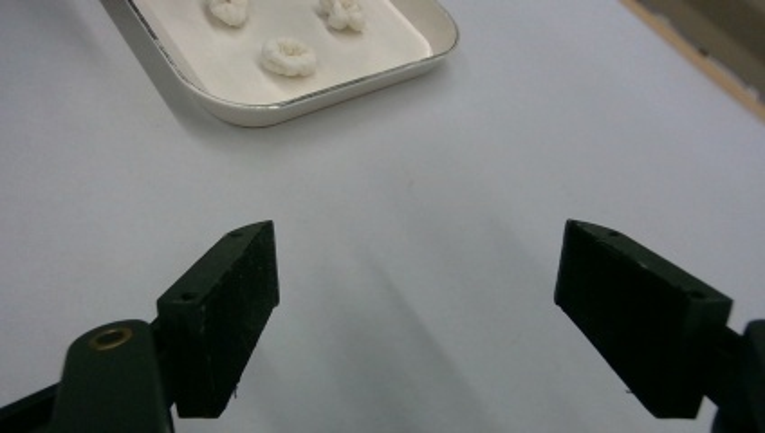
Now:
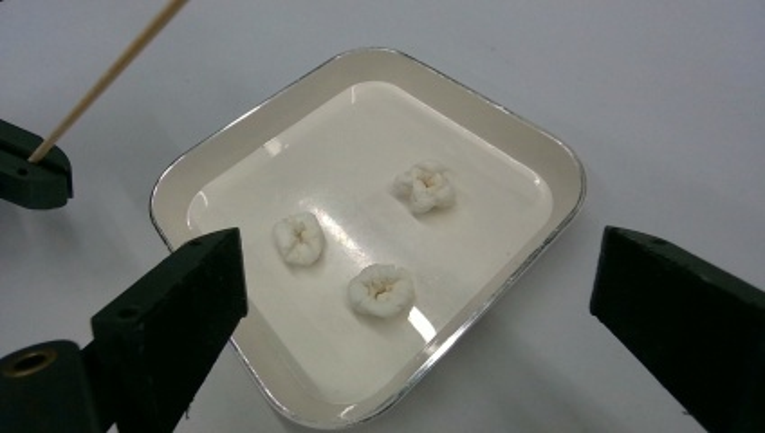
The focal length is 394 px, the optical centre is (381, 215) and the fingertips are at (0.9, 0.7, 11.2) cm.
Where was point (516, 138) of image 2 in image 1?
[419, 7]
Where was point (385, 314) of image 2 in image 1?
[290, 68]
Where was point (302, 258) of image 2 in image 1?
[227, 16]
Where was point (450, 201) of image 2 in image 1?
[360, 25]
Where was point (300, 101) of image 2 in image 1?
out of view
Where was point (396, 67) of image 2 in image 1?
out of view
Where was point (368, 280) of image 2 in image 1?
[282, 42]
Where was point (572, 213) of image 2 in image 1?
[442, 50]
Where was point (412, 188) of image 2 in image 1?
[333, 4]
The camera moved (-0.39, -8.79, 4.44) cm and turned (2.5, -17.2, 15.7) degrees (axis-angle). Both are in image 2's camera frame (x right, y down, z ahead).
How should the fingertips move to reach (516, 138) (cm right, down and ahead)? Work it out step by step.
Same point in image 1: (419, 7)
Lens distortion: small
Without the rotation = (419, 7) rotated by (-2.5, 17.2, -15.7) degrees = (482, -1)
Parallax in y = -1 - 138 = -139 px
Pixels from centre = -1 - 215 = -216 px
Depth = (focal length · move down - pixels from centre · move ahead) / parallax = (394 · (-8.79) - (-216) · 4.44) / (-139) = (-3463.26 - (-959.04)) / (-139) = -2504.22 / (-139) = 18.0 cm
Right of the camera = (x - centre x) · depth / focal length = (516 - 381) · 18.0 / 394 = 6.2 cm
Down from the camera = (y - centre y) · depth / focal length = (138 - 215) · 18.0 / 394 = -3.5 cm
From the fingertips = (right, down, depth) - fingertips = (6.2, -3.5, 18.0) - (0.9, 0.7, 11.2) = (5.3, -4.2, 6.8) cm
Between the fingers? no
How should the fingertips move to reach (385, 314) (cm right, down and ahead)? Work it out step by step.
Same point in image 1: (290, 68)
Lens distortion: small
Without the rotation = (290, 68) rotated by (-2.5, 17.2, -15.7) degrees = (377, 105)
Parallax in y = 105 - 314 = -209 px
Pixels from centre = 105 - 215 = -110 px
Depth = (focal length · move down - pixels from centre · move ahead) / parallax = (394 · (-8.79) - (-110) · 4.44) / (-209) = (-3463.26 - (-488.4)) / (-209) = -2974.86 / (-209) = 14.2 cm
Right of the camera = (x - centre x) · depth / focal length = (385 - 381) · 14.2 / 394 = 0.1 cm
Down from the camera = (y - centre y) · depth / focal length = (314 - 215) · 14.2 / 394 = 3.6 cm
From the fingertips = (right, down, depth) - fingertips = (0.1, 3.6, 14.2) - (0.9, 0.7, 11.2) = (-0.8, 2.9, 3.0) cm
Between the fingers? no
